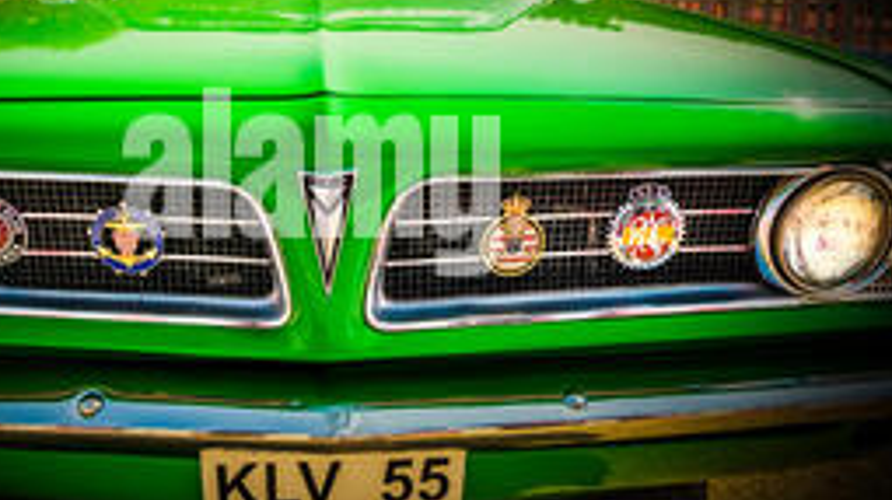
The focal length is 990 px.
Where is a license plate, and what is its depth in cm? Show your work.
Position in the image: (330, 491)
Edge pixels: (204, 494), (463, 487)
Span in the image = sqrt((463 - 204)**2 + (494 - 487)**2) = 259 px
Physical span ~ 32.1 cm
Depth = focal length * physical span / span in the image = 990 * 32.1 / 259 = 122.7 cm
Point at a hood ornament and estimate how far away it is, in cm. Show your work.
Position in the image: (327, 218)
Edge pixels: (327, 176), (327, 291)
Span in the image = 291 - 176 = 115 px
Physical span ~ 13.9 cm
Depth = focal length * physical span / span in the image = 990 * 13.9 / 115 = 119.7 cm
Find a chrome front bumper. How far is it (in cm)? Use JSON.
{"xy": [344, 414], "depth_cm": 118.5}
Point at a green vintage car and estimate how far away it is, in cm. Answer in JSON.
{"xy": [316, 225], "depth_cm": 119.3}
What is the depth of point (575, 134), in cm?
122.3
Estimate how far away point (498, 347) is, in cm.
126.1
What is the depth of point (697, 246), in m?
1.32
